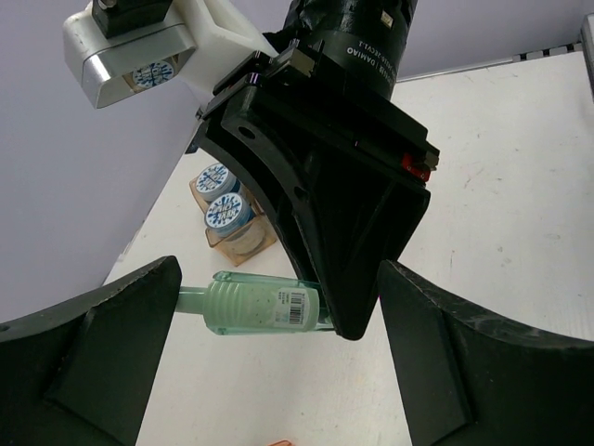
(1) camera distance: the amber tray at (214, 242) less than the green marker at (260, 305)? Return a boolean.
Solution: false
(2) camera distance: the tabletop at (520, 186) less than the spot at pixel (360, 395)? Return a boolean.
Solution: false
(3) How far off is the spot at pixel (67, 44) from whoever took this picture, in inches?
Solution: 5.1 in
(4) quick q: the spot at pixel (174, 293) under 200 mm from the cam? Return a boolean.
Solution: true
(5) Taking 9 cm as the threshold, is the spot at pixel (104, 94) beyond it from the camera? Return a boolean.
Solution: true
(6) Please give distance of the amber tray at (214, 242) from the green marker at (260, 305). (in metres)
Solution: 0.355 m
